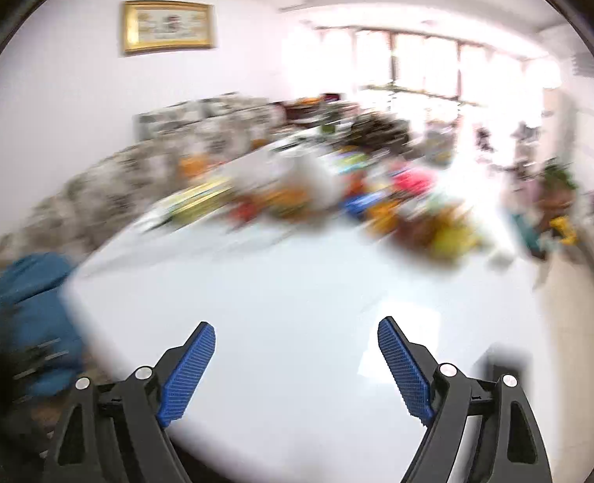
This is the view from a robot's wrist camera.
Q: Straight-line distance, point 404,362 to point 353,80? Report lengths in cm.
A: 466.7 centimetres.
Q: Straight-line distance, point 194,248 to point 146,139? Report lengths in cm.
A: 154.9 centimetres.
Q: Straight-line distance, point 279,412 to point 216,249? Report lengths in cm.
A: 25.9 centimetres.
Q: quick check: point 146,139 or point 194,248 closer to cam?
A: Point 194,248.
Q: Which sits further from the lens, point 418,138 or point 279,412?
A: Point 418,138.
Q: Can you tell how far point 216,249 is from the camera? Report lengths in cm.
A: 35.8 centimetres.
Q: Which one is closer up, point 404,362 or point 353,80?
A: Point 404,362.
